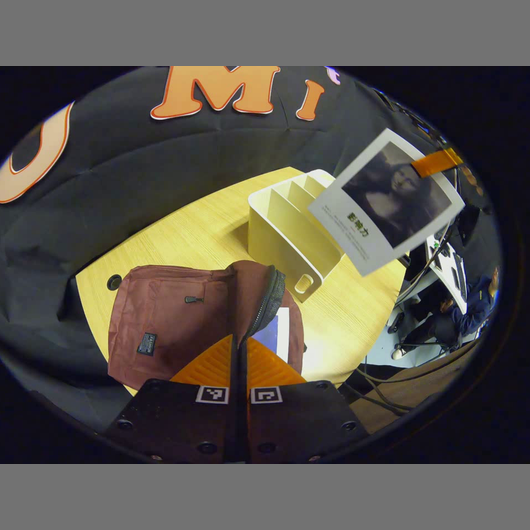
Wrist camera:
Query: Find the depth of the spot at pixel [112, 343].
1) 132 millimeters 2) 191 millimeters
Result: 2
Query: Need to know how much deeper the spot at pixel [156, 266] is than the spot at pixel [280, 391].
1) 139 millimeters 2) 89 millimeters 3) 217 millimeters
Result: 3
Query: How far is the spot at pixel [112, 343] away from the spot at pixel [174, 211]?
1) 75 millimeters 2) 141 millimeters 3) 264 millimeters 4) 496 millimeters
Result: 4
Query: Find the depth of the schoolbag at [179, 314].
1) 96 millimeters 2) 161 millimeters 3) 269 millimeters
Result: 3
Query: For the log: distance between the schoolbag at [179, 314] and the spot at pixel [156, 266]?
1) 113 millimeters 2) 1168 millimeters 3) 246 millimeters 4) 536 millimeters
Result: 1
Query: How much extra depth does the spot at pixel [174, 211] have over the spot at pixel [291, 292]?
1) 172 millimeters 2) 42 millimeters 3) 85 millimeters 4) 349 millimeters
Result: 3
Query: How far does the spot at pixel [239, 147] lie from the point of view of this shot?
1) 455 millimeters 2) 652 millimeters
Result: 1
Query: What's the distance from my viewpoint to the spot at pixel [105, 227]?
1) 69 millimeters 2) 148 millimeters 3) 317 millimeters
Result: 3
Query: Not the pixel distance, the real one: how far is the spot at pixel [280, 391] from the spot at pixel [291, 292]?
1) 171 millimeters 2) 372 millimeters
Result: 2
